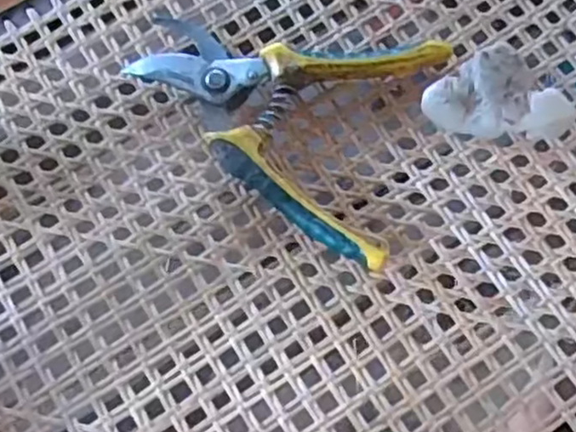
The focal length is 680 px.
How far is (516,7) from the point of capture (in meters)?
0.411

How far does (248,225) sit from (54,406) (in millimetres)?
136

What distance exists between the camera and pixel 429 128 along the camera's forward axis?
0.393 meters

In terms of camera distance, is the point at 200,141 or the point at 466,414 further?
the point at 200,141

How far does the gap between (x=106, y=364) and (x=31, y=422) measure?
0.046 m

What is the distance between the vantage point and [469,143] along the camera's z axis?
0.390 metres

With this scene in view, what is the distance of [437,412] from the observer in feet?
1.155

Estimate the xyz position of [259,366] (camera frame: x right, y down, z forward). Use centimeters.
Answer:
(-1.5, 7.9, 36.1)

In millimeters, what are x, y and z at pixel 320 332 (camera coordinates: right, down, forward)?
(17, 62, 365)

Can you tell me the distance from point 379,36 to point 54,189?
8.29 inches

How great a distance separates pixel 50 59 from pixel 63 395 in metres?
0.196

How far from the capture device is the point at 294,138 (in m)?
0.393

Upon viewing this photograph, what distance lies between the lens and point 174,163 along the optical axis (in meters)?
0.392

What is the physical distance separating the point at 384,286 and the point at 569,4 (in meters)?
0.210

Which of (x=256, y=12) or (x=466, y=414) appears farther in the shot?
(x=256, y=12)

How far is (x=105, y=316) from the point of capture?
0.371 m

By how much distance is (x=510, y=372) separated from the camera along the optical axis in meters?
0.355

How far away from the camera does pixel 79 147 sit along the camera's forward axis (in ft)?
1.301

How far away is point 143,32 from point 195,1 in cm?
3.8

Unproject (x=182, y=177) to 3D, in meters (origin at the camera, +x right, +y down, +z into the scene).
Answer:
(-0.060, -0.022, 0.390)
